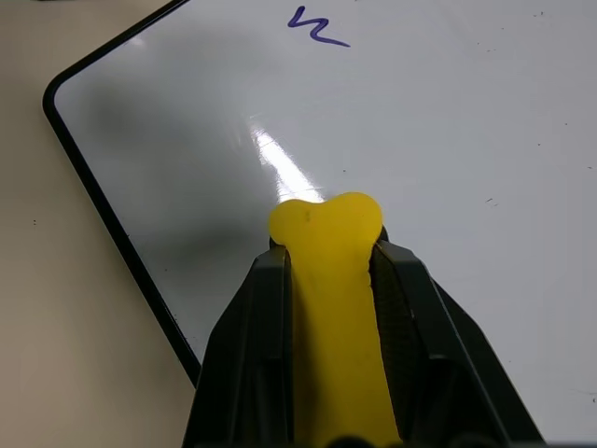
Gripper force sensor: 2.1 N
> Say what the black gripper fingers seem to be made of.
Probably plastic
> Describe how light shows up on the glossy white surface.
A bright reflected glare streak
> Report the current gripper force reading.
2.1 N
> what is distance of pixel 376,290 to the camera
0.092 m
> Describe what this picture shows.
A black gripper with a yellow piece between its fingers is in front of a black-edged white board that has a dark blue or purple squiggle on it.
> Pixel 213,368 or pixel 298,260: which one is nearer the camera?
pixel 213,368
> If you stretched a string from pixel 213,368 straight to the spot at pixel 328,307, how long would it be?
0.037 m
